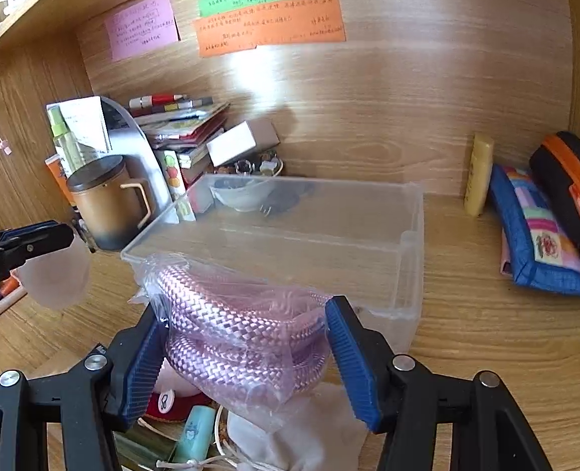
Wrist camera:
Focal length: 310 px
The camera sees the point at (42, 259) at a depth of 168 mm.
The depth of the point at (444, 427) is 174 mm.
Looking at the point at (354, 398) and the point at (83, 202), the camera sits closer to the point at (354, 398).
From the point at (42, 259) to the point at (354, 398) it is 215 mm.
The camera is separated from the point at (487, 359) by 210 mm.
